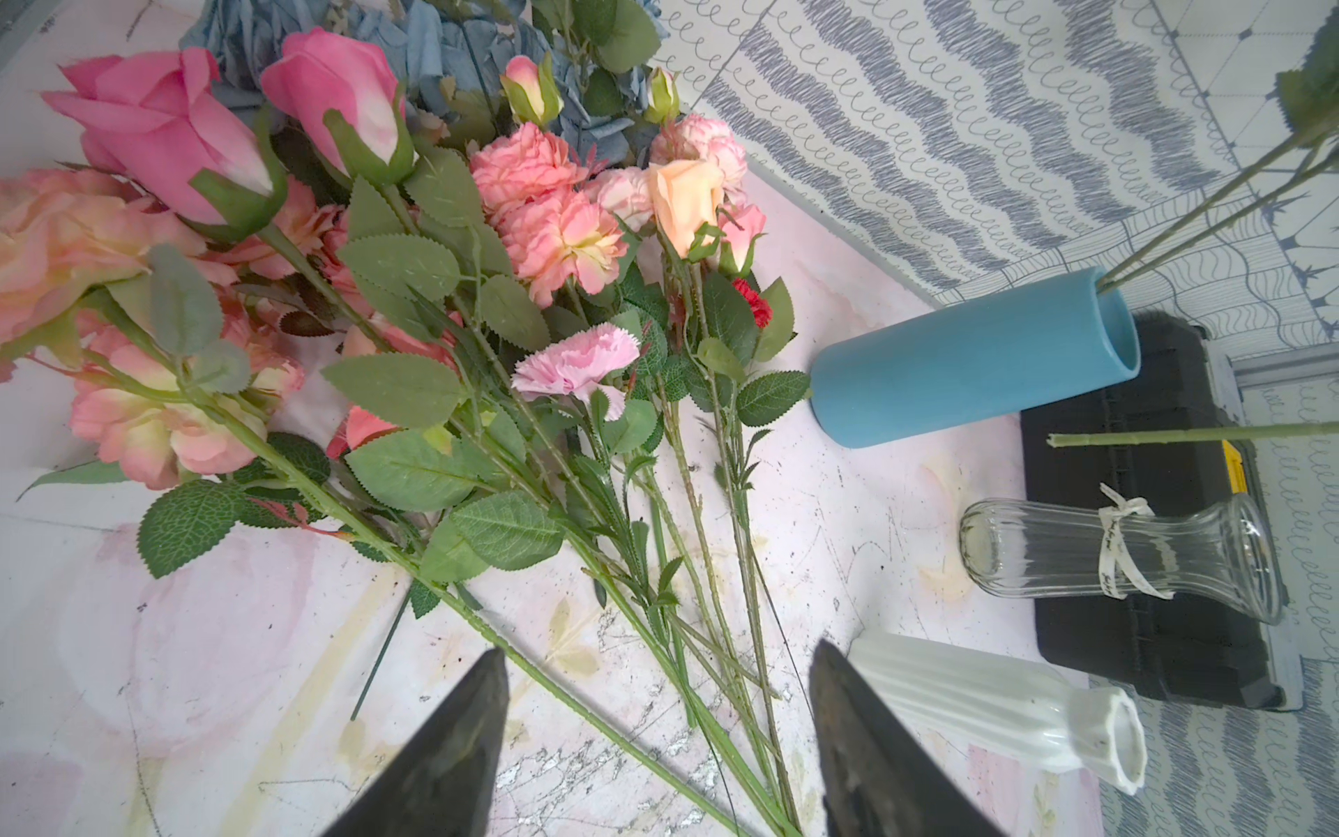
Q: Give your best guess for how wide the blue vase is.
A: 3.3 inches.
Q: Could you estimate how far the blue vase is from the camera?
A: 13.2 inches.
